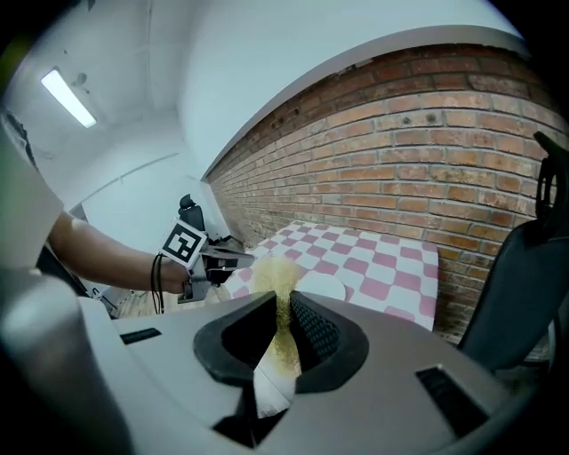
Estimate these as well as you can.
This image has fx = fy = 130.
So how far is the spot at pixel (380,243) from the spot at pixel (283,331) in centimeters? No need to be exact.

~56 centimetres.

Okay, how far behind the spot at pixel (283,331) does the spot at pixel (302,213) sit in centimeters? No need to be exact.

~77 centimetres.

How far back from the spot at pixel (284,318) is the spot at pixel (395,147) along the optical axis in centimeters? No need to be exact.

~24 centimetres.

